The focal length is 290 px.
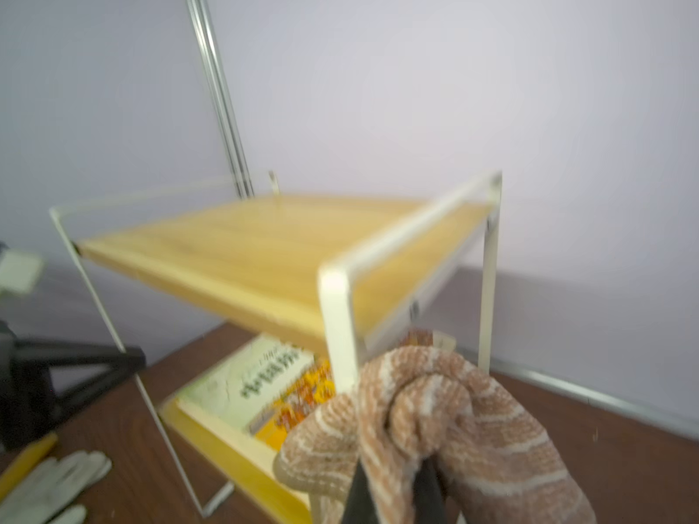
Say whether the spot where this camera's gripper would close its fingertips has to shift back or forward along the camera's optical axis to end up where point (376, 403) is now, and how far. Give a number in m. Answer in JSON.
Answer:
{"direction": "back", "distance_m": 0.022}

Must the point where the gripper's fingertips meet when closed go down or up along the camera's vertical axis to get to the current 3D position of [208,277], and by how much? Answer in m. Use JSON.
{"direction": "up", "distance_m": 0.043}

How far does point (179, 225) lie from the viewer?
27.8 cm

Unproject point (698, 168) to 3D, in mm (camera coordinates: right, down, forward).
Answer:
(397, -99, 299)

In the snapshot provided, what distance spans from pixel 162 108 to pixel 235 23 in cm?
22.8

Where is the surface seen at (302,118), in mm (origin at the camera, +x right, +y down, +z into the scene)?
(-94, -281, 624)

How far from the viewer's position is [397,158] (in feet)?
1.723

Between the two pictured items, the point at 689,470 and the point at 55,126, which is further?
the point at 55,126

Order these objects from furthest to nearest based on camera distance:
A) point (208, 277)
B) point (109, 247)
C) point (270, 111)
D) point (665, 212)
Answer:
point (270, 111) > point (665, 212) > point (109, 247) > point (208, 277)

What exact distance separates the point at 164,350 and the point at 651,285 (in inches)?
38.05

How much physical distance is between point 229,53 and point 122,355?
648 millimetres

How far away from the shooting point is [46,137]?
0.547m

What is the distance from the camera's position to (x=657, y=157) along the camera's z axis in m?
0.318

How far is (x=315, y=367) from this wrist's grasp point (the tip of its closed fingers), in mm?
245

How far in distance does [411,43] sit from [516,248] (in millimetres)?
341

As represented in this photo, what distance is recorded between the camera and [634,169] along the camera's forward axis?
0.335 m

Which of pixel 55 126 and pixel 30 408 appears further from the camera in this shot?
pixel 55 126

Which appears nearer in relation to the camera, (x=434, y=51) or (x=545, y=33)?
(x=545, y=33)

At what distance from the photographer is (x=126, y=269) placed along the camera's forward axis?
210mm

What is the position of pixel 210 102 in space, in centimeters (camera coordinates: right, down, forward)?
(-32.6, -35.3, 72.8)

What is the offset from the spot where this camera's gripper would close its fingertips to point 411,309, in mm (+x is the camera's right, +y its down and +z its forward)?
(17, -32, 24)

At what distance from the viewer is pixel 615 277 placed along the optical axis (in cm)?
38.9

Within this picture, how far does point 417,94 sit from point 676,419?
0.597 meters

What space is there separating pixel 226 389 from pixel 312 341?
256mm

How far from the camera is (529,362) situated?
51.2cm

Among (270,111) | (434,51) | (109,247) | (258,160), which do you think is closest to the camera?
(109,247)

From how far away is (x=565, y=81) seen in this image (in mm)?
344
